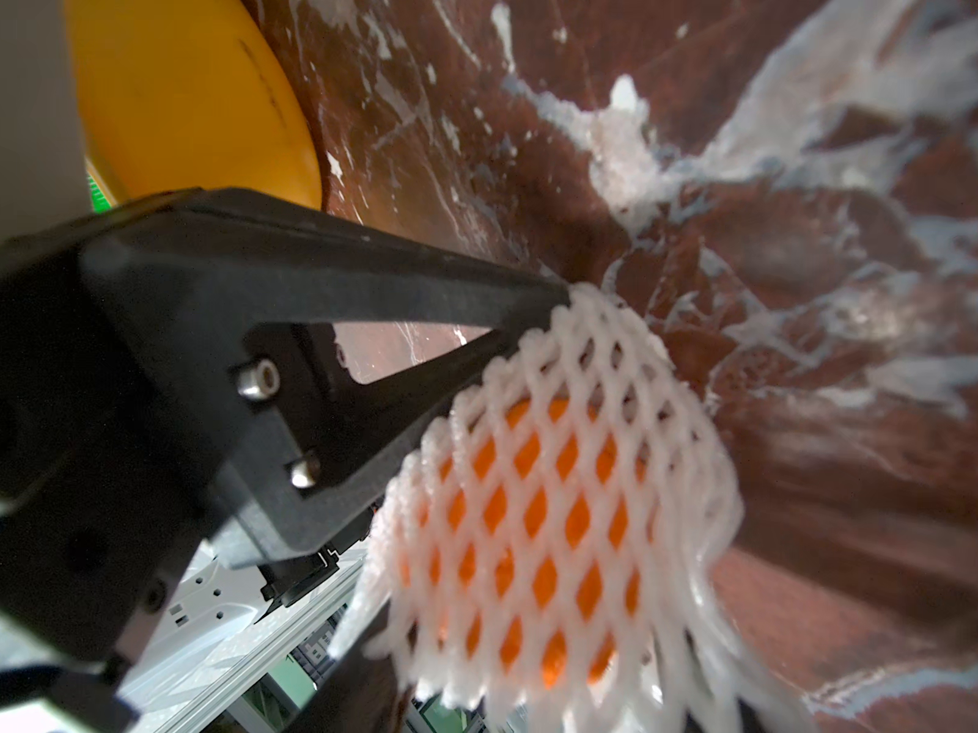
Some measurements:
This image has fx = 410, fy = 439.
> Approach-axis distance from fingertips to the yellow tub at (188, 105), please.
79 millimeters
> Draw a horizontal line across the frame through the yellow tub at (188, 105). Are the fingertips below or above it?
below
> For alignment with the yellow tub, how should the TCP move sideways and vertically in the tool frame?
left 104 millimeters and up 99 millimeters
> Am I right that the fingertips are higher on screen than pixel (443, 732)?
yes
